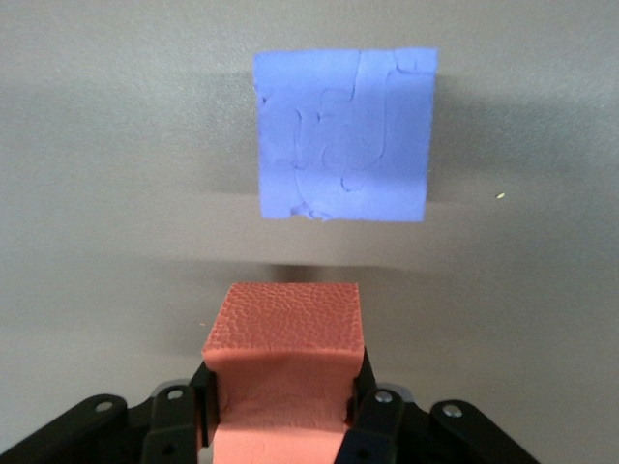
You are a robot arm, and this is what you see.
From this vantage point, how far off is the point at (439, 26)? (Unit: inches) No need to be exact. 7
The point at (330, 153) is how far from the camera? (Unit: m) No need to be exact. 0.13
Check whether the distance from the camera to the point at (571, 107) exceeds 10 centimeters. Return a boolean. True
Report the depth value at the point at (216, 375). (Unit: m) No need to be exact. 0.13
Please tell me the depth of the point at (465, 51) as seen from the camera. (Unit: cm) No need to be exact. 17
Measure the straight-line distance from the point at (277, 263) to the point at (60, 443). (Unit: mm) 131
